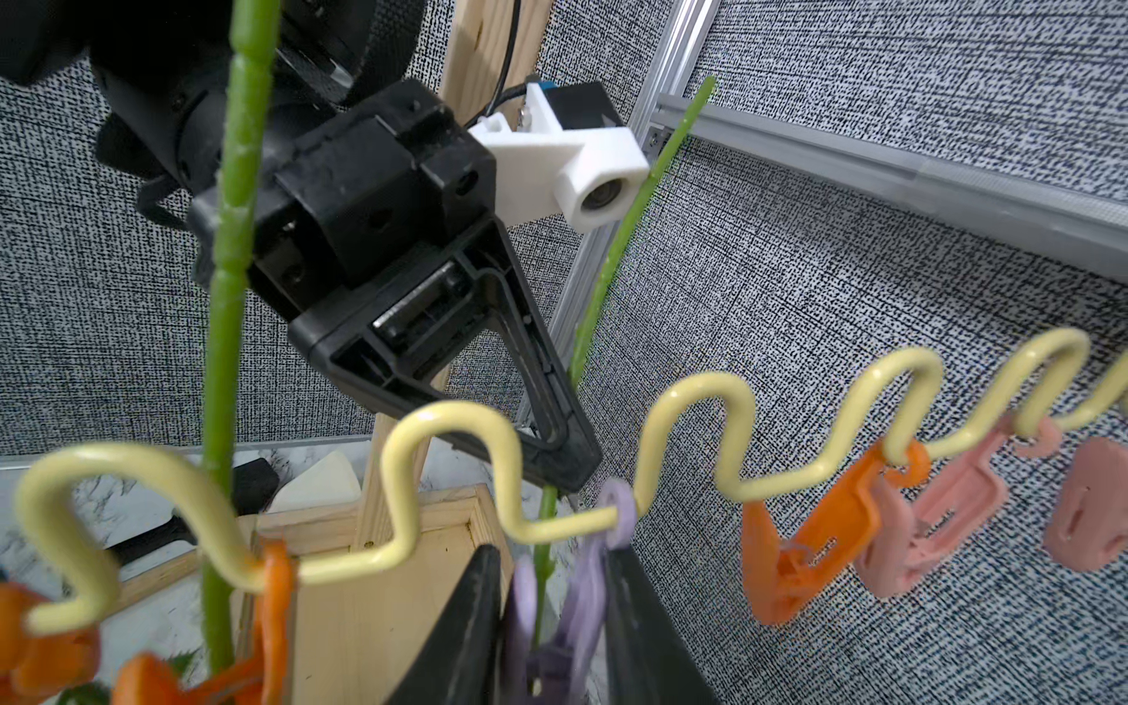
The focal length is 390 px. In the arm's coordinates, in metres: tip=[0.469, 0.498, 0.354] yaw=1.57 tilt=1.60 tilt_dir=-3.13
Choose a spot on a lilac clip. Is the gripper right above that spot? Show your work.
Lilac clip: at (588, 594)
Spot straight below the gripper: (553, 568)
Gap right in the picture ≈ 0.005 m
Gap up in the picture ≈ -0.010 m
Picture right, in the arm's axes = (cos(yaw), sin(yaw)) = (cos(1.57), sin(1.57)) = (0.001, 1.000)
Picture up, in the arm's axes = (-sin(yaw), cos(yaw)) = (-1.000, 0.001)
Move = gap right × picture right + gap up × picture up = 0.005 × (0.001, 1.000) + (-0.010) × (-1.000, 0.001) = (0.010, 0.005) m
Target = tip + move = (0.469, 0.498) + (0.010, 0.005) = (0.479, 0.503) m
Distance to move = √(0.010² + 0.005²) = 0.011 m
Lined up (within 0.02 m)? 0.011 < 0.02, so yes
